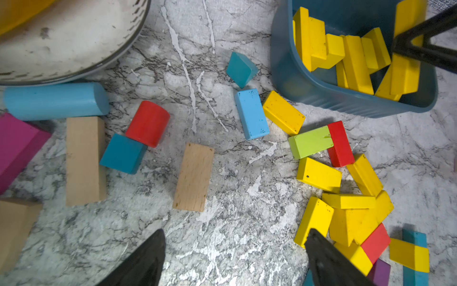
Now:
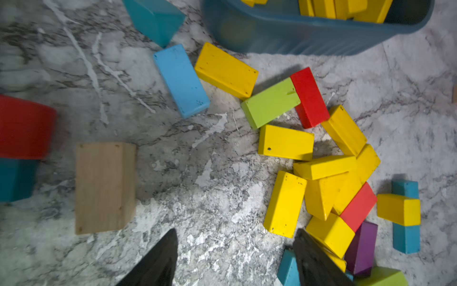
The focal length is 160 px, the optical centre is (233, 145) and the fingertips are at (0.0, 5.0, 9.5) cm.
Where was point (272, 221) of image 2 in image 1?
[304, 238]
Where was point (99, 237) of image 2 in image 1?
[172, 218]
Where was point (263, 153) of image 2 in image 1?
[302, 179]
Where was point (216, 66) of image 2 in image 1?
[277, 107]
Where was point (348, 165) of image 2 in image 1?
[369, 203]
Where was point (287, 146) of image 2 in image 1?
[321, 177]
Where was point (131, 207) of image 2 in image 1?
[204, 198]
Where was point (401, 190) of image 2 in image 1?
[411, 238]
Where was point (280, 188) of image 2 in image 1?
[313, 210]
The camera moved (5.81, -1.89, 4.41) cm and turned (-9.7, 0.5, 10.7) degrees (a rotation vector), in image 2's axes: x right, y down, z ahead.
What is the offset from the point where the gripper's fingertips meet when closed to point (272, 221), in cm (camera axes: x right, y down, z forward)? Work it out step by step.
In image 1: (304, 238)
Lens distortion: small
Corrected for the turn = (304, 238) rotated by (9.7, -0.5, -10.7) degrees = (310, 191)
Disparity in x = 310 - 272 = 38 px
Pixels from centre = 310 - 233 = 77 px
Depth = (focal length * move right - pixels from centre * move ahead) / disparity = (160 * 5.81 - 77 * 4.41) / 38 = (929.6 - 339.57) / 38 = 590.03 / 38 = 15.5 cm
Right of the camera ≈ 3.8 cm
Down from the camera ≈ 6.9 cm
Offset = (right, down, depth) - fingertips = (3.8, 6.9, 15.5) - (0.0, 5.0, 9.5) = (3.8, 1.9, 6.0) cm
Between the fingers? no
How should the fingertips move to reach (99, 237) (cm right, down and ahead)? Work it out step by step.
In image 1: (172, 218)
Lens distortion: small
Corrected for the turn = (172, 218) rotated by (9.7, -0.5, -10.7) degrees = (186, 197)
Disparity in x = 186 - 99 = 87 px
Pixels from centre = 186 - 233 = -47 px
Depth = (focal length * move right - pixels from centre * move ahead) / disparity = (160 * 5.81 - (-47) * 4.41) / 87 = (929.6 - (-207.27)) / 87 = 1136.87 / 87 = 13.1 cm
Right of the camera ≈ -11.0 cm
Down from the camera ≈ 7.0 cm
Offset = (right, down, depth) - fingertips = (-11.0, 7.0, 13.1) - (0.0, 5.0, 9.5) = (-11.0, 2.0, 3.6) cm
Between the fingers? no
